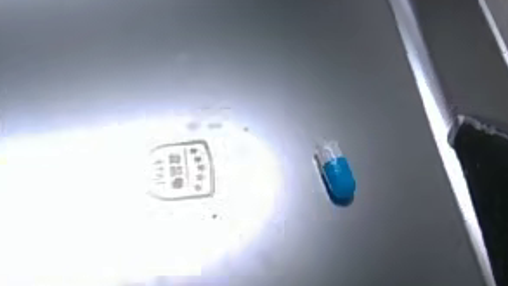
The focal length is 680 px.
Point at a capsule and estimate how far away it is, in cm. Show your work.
Pixel: (337, 172)
Edges: (324, 142), (348, 203)
Apparent size = √((348 − 324)² + (203 − 142)²) = 66 px
Real size ≈ 2.1 cm
Depth = focal length × real size ÷ apparent size = 680 × 2.1 ÷ 66 = 21.6 cm
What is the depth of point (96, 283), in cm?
19.6
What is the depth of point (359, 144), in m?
0.216
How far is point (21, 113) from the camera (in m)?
0.228
